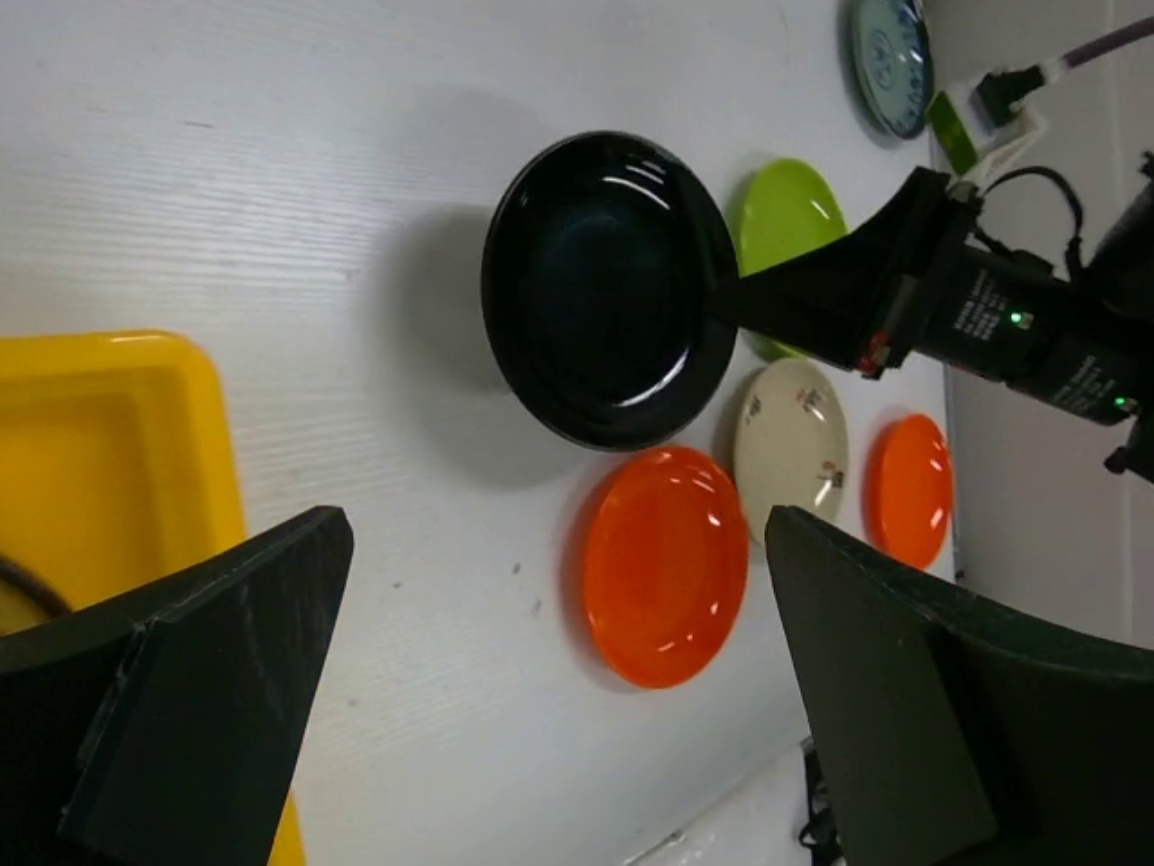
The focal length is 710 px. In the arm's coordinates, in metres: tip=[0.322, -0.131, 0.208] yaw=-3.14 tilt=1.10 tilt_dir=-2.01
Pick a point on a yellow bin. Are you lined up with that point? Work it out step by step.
Yellow bin: at (118, 477)
Spot straight below the gripper: (277, 499)
Gap right in the image: about -0.059 m
Gap up in the image: about 0.009 m
Image right, in the arm's axes = (cos(yaw), sin(yaw)) = (cos(-3.14), sin(-3.14)) = (-1.000, -0.002)
Image up, in the arm's axes = (-sin(yaw), cos(yaw)) = (0.002, -1.000)
Move = gap right * image right + gap up * image up = -0.059 * (-1.000, -0.002) + 0.009 * (0.002, -1.000) = (0.059, -0.009) m
Target = tip + move = (0.322, -0.131) + (0.059, -0.009) = (0.381, -0.140) m
Distance to move = sqrt(0.059^2 + (-0.009)^2) = 0.060 m
Lined up (within 0.02 m)? 0.060 >= 0.02, so no
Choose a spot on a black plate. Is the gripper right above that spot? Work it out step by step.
Black plate: at (606, 244)
Spot straight below the gripper: (277, 499)
Gap right in the image: about 0.136 m
Gap up in the image: about 0.123 m
Image right, in the arm's axes = (cos(yaw), sin(yaw)) = (cos(-3.14), sin(-3.14)) = (-1.000, -0.002)
Image up, in the arm's axes = (-sin(yaw), cos(yaw)) = (0.002, -1.000)
Move = gap right * image right + gap up * image up = 0.136 * (-1.000, -0.002) + 0.123 * (0.002, -1.000) = (-0.136, -0.123) m
Target = tip + move = (0.322, -0.131) + (-0.136, -0.123) = (0.186, -0.254) m
Distance to move = sqrt((-0.136)^2 + (-0.123)^2) = 0.183 m
Lined up (within 0.02 m)? 0.183 >= 0.02, so no
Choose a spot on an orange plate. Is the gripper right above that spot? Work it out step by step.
Orange plate: at (668, 549)
Spot straight below the gripper: (277, 499)
Gap right in the image: about 0.242 m
Gap up in the image: about -0.038 m
Image right, in the arm's axes = (cos(yaw), sin(yaw)) = (cos(-3.14), sin(-3.14)) = (-1.000, -0.002)
Image up, in the arm's axes = (-sin(yaw), cos(yaw)) = (0.002, -1.000)
Move = gap right * image right + gap up * image up = 0.242 * (-1.000, -0.002) + (-0.038) * (0.002, -1.000) = (-0.242, 0.038) m
Target = tip + move = (0.322, -0.131) + (-0.242, 0.038) = (0.080, -0.093) m
Distance to move = sqrt((-0.242)^2 + 0.038^2) = 0.245 m
Lined up (within 0.02 m)? 0.245 >= 0.02, so no
